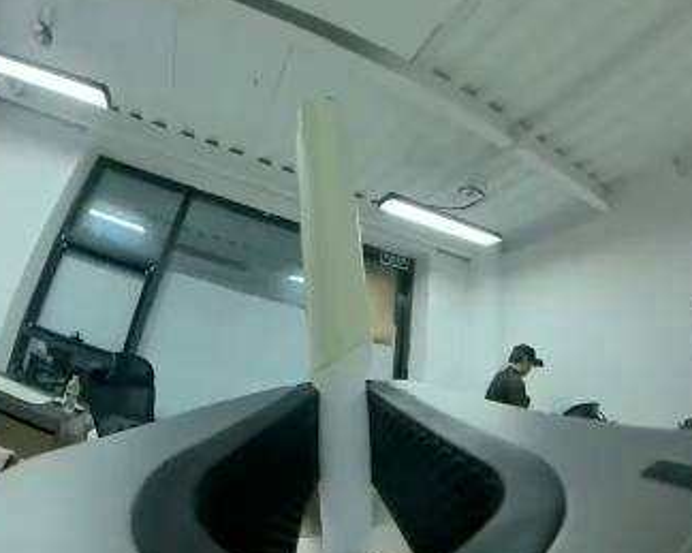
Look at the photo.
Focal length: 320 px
Do you see a stick anywhere? (yes/no) Yes.
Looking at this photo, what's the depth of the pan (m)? No pan in view.
